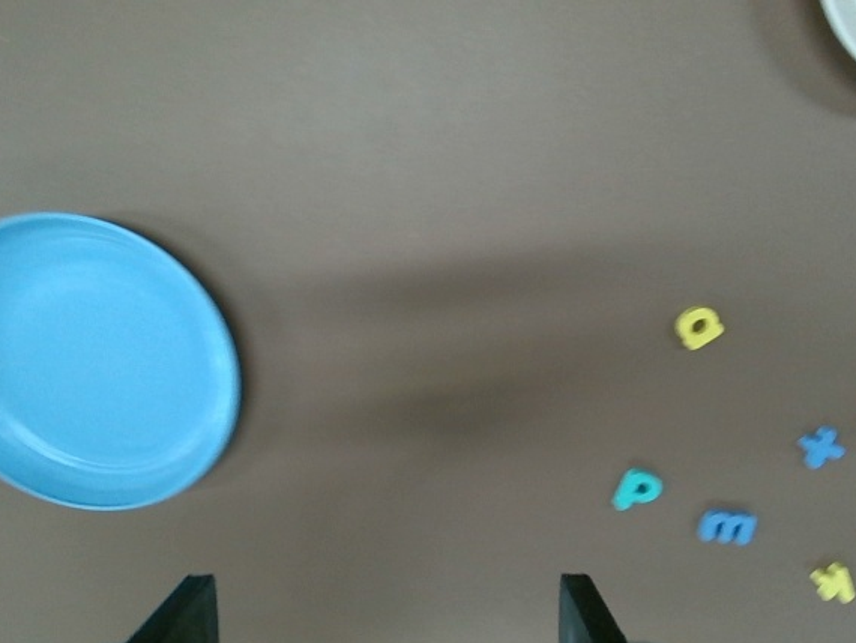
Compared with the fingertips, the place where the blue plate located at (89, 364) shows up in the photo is higher.
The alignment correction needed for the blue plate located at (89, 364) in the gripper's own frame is 0.215 m left and 0.045 m up.
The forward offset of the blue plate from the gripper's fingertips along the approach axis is 0.226 m.
